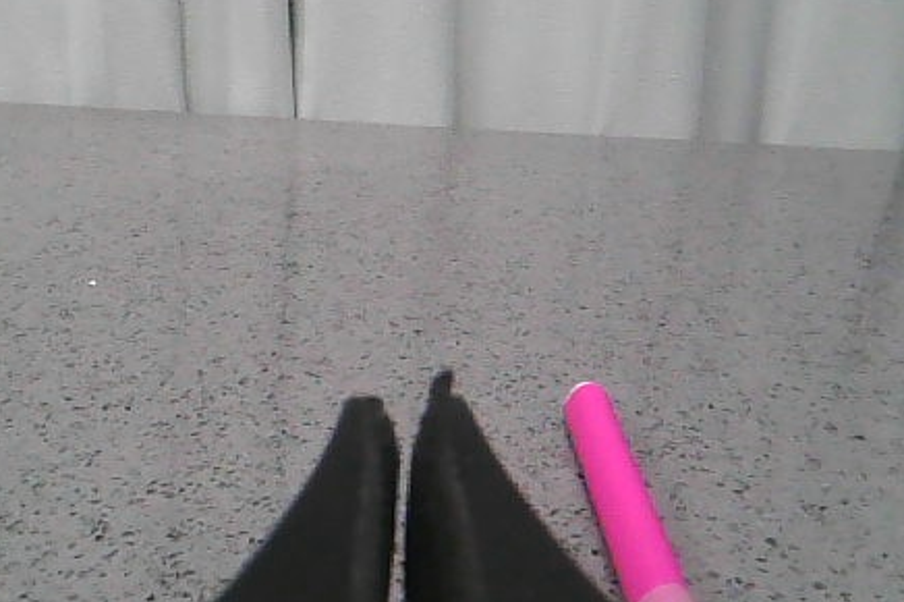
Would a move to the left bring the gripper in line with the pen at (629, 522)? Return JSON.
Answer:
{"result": false}
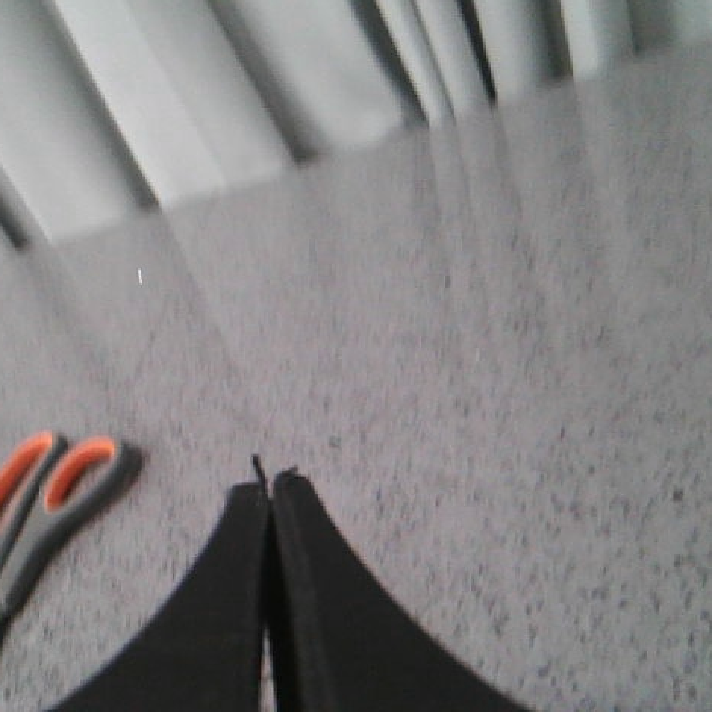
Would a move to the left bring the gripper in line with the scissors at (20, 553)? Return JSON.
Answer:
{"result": true}
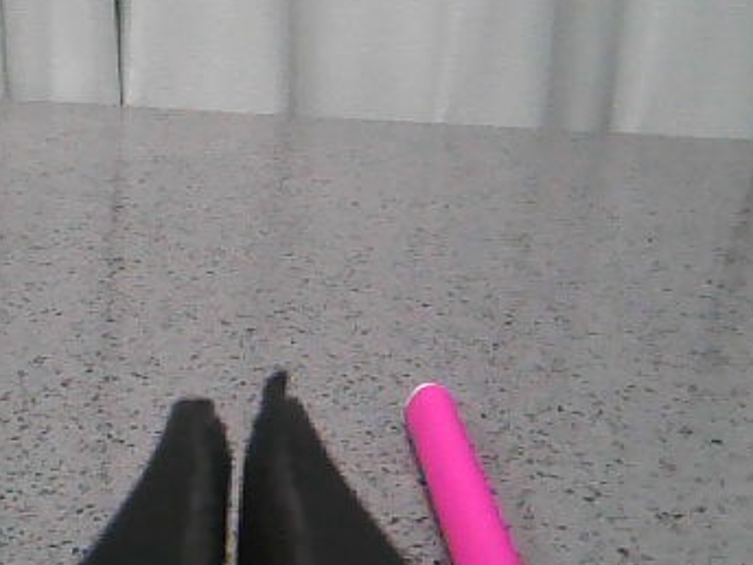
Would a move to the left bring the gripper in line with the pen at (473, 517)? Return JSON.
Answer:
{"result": false}
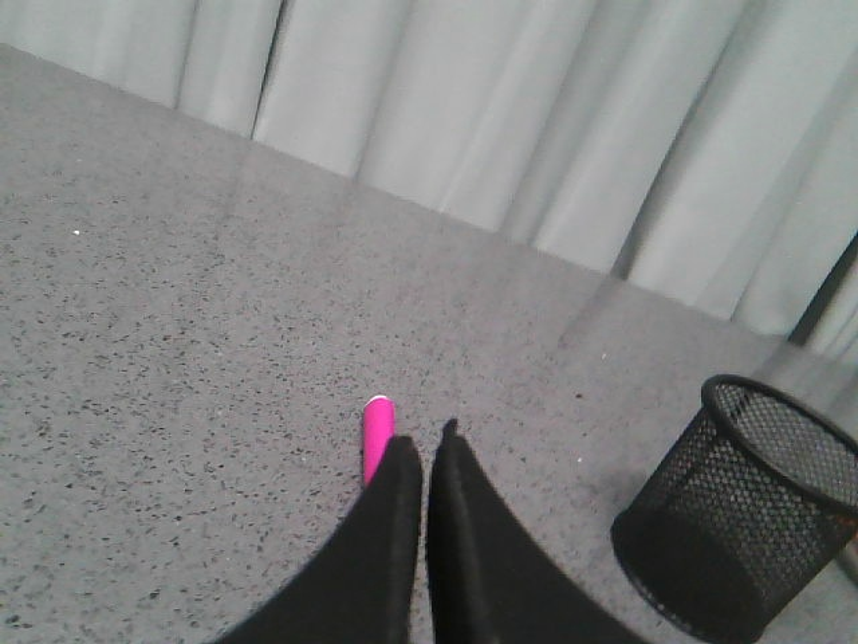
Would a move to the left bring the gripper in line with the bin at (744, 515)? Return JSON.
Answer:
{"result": false}
